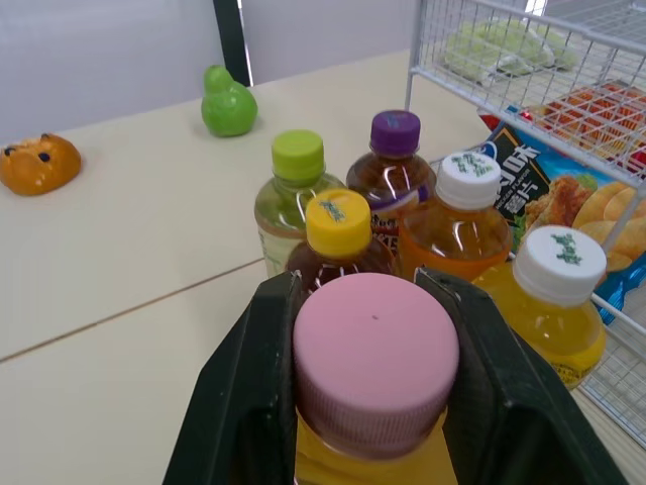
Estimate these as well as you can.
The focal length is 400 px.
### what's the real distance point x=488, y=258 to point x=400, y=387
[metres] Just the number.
0.162

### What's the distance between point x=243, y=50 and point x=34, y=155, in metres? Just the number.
0.449

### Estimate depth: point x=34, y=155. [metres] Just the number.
0.445

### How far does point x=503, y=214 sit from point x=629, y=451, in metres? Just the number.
0.167

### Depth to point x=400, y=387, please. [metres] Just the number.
0.066

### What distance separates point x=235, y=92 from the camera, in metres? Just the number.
0.516

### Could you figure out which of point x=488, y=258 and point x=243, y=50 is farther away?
point x=243, y=50

